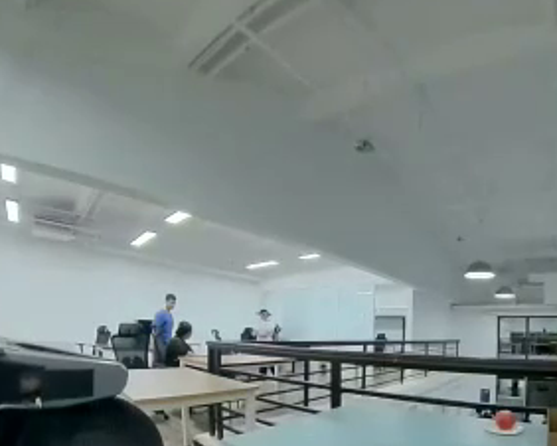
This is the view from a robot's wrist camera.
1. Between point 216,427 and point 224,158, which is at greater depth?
point 224,158
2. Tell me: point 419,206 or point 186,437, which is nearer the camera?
point 186,437
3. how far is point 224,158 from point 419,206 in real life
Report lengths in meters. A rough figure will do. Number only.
3.7
